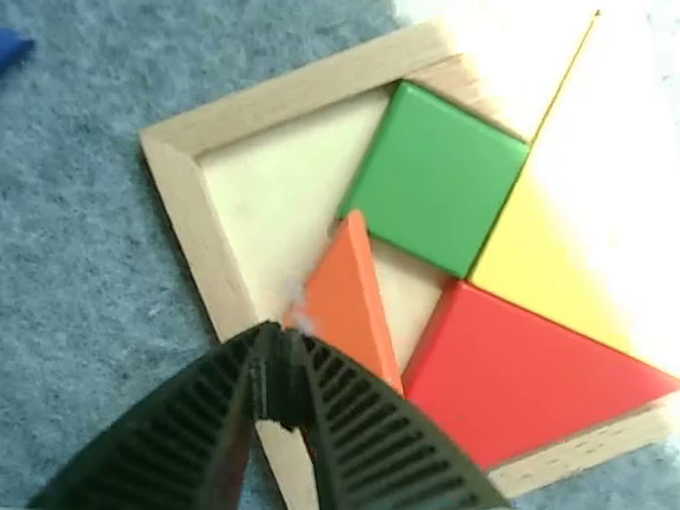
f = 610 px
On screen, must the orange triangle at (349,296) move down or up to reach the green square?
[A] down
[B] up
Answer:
B
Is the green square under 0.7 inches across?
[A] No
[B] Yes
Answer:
A
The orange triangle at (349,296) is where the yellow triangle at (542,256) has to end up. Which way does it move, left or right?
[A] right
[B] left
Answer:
B
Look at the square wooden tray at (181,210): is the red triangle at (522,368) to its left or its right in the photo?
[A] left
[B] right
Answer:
B
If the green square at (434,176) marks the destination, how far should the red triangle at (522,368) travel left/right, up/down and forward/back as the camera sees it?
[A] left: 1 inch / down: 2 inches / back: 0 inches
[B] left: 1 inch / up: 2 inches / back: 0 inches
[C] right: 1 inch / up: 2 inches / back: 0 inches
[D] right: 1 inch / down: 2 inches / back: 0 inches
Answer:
B
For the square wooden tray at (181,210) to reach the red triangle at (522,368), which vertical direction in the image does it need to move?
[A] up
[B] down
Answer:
B
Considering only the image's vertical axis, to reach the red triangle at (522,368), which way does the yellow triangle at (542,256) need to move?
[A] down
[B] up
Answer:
A
